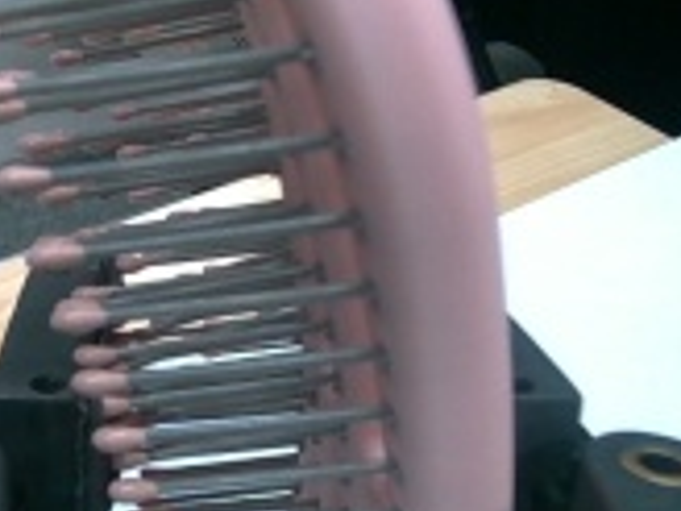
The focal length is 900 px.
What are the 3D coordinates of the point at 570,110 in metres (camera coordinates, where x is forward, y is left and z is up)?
(0.533, -0.122, 0.080)

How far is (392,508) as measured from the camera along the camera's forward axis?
0.242 ft

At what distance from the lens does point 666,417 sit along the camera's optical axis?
1.095 feet

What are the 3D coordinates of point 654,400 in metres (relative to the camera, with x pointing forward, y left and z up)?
(0.338, -0.105, -0.050)

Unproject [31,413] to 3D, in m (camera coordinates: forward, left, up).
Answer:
(0.075, 0.027, -0.014)

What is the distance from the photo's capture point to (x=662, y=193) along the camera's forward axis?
0.442 metres

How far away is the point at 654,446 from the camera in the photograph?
0.080m

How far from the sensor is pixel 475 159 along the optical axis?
0.065 meters

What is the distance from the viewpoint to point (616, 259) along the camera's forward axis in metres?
0.399

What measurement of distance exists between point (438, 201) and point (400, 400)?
0.016m

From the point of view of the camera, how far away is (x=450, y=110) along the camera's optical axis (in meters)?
0.064

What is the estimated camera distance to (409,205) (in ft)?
0.212

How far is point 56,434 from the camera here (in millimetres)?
76
